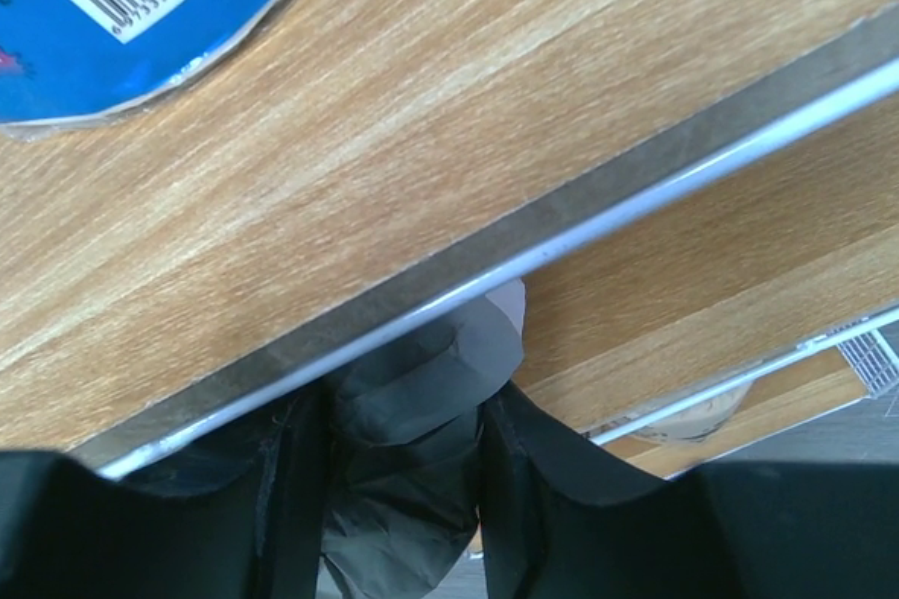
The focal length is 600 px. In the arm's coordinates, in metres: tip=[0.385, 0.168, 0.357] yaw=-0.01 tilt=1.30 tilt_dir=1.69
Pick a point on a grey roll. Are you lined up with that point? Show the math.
Grey roll: at (412, 446)
Spot straight below the gripper: (403, 372)
Offset right in the image: about 0.012 m
Offset up in the image: about -0.022 m
Image right, in the arm's axes = (cos(yaw), sin(yaw)) = (cos(-0.01), sin(-0.01)) = (1.000, -0.010)
Image up, in the arm's axes = (-sin(yaw), cos(yaw)) = (0.010, 1.000)
Move = offset right * image right + offset up * image up = 0.012 * (1.000, -0.010) + (-0.022) * (0.010, 1.000) = (0.012, -0.022) m
Goal = tip + move = (0.385, 0.168) + (0.012, -0.022) = (0.397, 0.146) m
Distance to move = sqrt(0.012^2 + (-0.022)^2) = 0.025 m
Lined up (within 0.02 m)? 0.025 >= 0.02, so no
